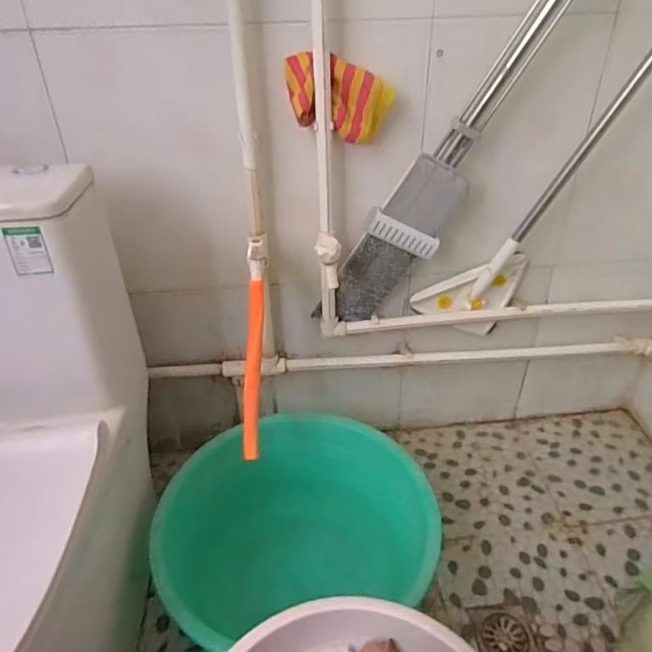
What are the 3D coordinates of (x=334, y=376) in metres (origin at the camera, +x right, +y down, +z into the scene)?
(0.018, 0.110, 1.139)

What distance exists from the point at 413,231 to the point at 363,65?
279 mm

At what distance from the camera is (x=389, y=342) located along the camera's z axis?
1110 mm

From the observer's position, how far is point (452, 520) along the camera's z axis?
1084mm

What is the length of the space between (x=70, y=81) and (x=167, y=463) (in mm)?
804

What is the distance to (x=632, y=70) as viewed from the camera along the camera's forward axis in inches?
33.54

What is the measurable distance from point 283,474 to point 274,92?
26.55 inches

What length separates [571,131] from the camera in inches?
36.55

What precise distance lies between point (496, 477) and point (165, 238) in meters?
0.857

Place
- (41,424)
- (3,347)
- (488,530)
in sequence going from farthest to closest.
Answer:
(488,530)
(41,424)
(3,347)

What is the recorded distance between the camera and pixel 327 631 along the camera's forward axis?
612 millimetres

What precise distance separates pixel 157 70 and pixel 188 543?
78.7 cm

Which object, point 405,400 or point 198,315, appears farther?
point 405,400

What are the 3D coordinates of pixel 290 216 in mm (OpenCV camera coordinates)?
(-64, -199, 949)

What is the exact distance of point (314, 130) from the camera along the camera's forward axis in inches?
33.63

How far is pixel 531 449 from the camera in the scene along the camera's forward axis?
1.224 metres

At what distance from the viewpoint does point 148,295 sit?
37.48 inches

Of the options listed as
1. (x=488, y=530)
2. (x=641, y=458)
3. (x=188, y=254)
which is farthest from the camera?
(x=641, y=458)

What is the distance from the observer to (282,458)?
100.0 centimetres

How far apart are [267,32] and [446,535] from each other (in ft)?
3.171

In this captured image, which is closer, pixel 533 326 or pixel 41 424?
pixel 41 424

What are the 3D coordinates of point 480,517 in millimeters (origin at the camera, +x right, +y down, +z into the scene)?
(321, 397, 1088)

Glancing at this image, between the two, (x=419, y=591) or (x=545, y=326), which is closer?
(x=419, y=591)
